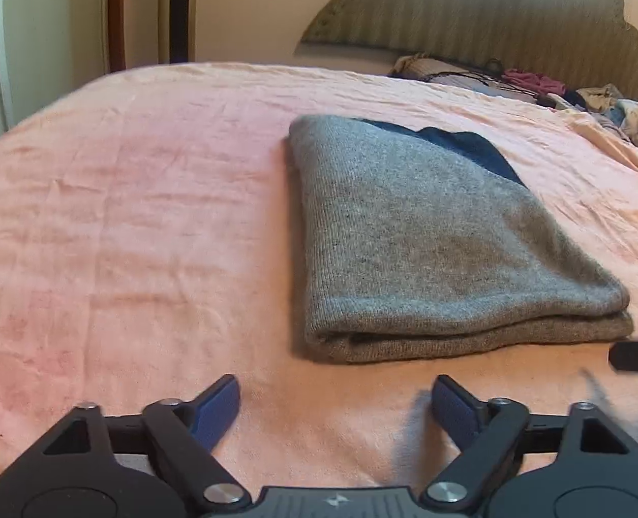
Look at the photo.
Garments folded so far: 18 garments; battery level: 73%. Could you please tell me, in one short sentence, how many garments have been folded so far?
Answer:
So far, 18 garments have been folded.
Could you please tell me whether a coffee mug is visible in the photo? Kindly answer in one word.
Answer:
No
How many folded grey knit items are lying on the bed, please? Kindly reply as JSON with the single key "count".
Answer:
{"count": 1}
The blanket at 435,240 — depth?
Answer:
The distance between the lens and the blanket at 435,240 is 20.6 centimeters.
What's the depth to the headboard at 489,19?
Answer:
The depth of the headboard at 489,19 is 123.0 centimeters.
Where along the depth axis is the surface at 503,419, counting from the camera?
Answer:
The scene depth at the surface at 503,419 is 8.3 centimeters.
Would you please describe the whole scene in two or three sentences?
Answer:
A folded grey knit item with a dark blue section lies on a bed covered with a pinkish-peach sheet. Behind it are a striped, curved headboard and a small pile of assorted fabric items. The dark jaws of a gripper are visible along the bottom edge.
